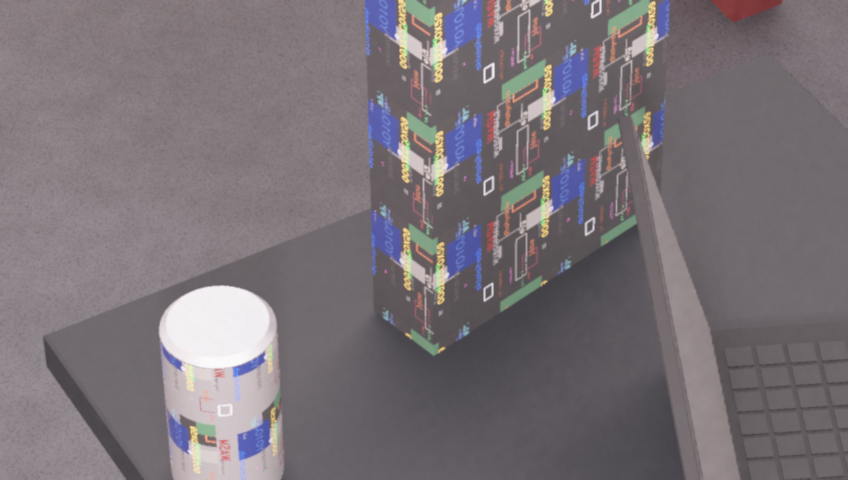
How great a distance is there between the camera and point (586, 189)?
2.095m

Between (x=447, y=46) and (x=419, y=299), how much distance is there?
7.76 inches

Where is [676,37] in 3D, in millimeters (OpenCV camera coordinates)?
(277, -222, 3750)

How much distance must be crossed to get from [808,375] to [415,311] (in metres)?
0.239

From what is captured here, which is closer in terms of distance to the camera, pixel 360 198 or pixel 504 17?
pixel 504 17

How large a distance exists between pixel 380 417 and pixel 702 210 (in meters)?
0.272

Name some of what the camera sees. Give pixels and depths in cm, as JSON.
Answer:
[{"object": "can", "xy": [222, 386], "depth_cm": 190.9}]

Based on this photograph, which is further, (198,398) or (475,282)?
(475,282)

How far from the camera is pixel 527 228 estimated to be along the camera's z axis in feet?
6.796

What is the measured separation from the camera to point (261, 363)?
1912mm

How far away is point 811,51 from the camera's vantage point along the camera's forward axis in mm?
3730

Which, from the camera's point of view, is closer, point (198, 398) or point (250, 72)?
point (198, 398)

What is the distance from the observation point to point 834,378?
2.036m

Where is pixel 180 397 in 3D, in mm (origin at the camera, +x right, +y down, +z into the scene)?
(-137, 89, 1926)

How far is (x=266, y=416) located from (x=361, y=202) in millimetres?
1619

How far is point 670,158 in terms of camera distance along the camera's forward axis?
2.203m

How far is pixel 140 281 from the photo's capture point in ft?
11.388

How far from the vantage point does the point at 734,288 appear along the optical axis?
6.932 ft
